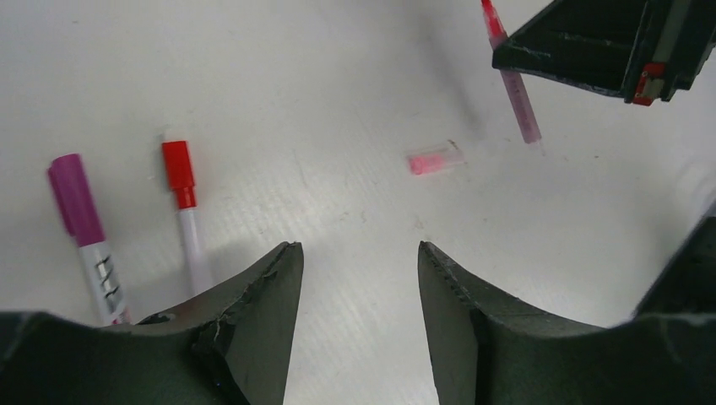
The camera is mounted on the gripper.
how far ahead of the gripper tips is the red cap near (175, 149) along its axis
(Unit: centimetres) 5.4 centimetres
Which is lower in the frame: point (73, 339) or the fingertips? Point (73, 339)
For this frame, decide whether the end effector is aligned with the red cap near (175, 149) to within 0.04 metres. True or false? False
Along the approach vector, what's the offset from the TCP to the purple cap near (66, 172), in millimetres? 33 millimetres
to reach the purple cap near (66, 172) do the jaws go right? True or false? False
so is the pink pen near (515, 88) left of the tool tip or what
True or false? False
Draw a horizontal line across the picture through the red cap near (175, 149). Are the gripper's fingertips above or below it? Below
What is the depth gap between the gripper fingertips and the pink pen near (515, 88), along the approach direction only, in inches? 5.2 inches
